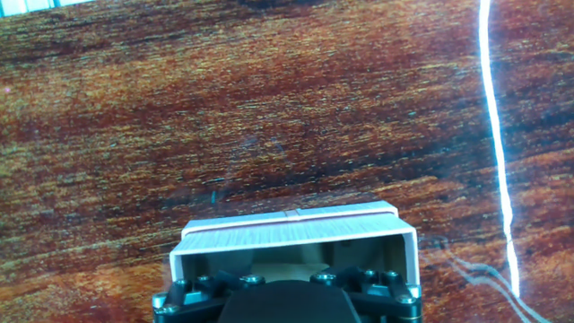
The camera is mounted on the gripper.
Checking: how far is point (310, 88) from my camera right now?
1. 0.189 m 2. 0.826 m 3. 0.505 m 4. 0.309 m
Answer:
4. 0.309 m
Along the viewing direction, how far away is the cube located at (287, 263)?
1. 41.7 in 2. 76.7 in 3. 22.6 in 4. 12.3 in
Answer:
4. 12.3 in
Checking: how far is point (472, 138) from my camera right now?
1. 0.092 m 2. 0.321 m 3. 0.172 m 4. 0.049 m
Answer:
2. 0.321 m
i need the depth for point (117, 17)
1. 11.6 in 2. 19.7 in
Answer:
1. 11.6 in
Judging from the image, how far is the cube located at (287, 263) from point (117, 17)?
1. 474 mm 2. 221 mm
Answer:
2. 221 mm
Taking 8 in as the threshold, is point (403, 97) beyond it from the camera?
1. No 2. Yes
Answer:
2. Yes
